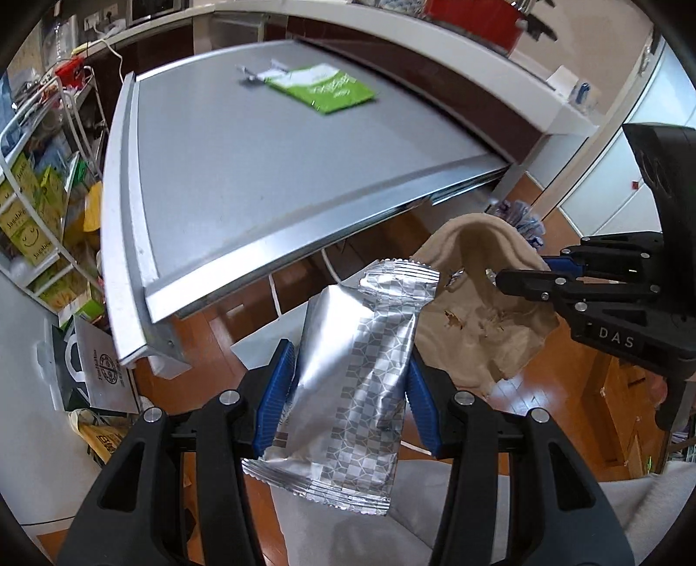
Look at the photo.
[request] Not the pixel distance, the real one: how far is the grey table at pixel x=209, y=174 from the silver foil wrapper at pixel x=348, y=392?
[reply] My estimate is 18.1 cm.
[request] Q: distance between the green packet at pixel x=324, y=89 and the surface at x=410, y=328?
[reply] Approximately 29.2 cm.
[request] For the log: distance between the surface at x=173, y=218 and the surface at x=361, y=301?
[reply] Somewhere around 14.1 cm.
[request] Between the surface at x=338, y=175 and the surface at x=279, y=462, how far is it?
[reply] 18.8 cm or so.
